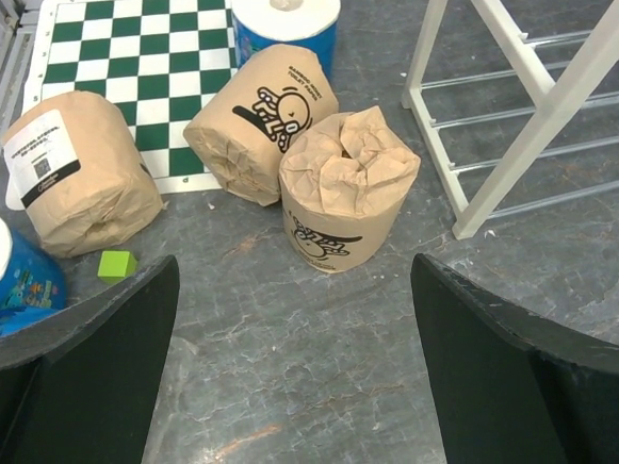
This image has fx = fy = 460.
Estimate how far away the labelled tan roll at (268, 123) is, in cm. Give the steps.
True span ≈ 14.3 cm
Edges: (217, 178), (320, 68)
Apparent span = √((320 − 217)² + (178 − 68)²) = 151 px
Depth = focal length × true span ÷ apparent span = 460 × 14.3 ÷ 151 = 43.6 cm
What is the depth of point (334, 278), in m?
0.44
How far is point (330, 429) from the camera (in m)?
0.38
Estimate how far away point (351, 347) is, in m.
0.41
